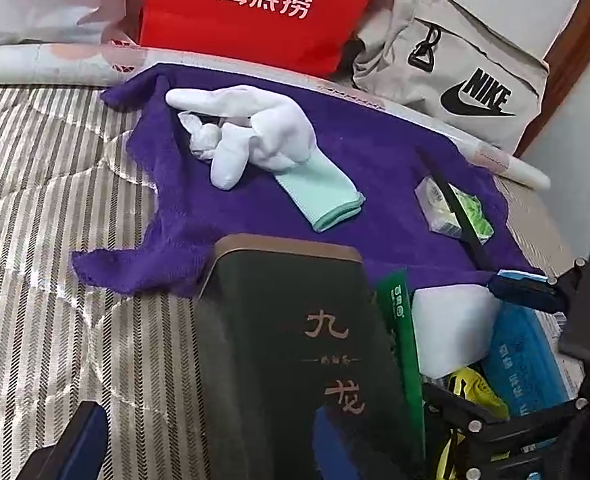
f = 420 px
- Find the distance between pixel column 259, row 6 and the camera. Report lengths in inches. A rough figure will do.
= 15
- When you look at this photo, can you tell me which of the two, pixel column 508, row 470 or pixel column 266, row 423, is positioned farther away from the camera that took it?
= pixel column 508, row 470
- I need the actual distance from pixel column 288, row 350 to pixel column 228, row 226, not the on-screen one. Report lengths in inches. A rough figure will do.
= 4
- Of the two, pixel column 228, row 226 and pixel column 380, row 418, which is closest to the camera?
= pixel column 380, row 418
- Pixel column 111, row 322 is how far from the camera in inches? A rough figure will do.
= 8
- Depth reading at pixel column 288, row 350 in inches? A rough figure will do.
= 6
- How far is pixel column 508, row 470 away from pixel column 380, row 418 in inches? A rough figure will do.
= 3
